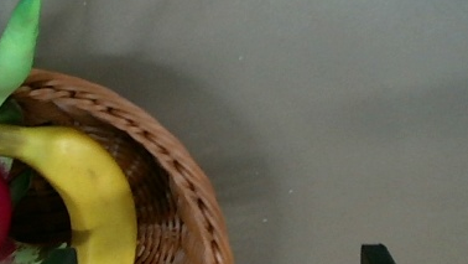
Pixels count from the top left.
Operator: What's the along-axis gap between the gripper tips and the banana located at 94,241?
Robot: In the gripper's forward direction, the gap from the tips to the banana located at 94,241 measures 11.9 cm.
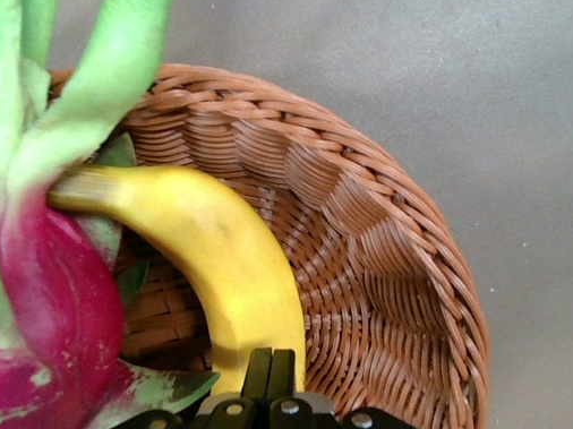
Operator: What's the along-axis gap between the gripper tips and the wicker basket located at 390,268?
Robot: In the gripper's forward direction, the gap from the tips to the wicker basket located at 390,268 measures 2.7 cm.
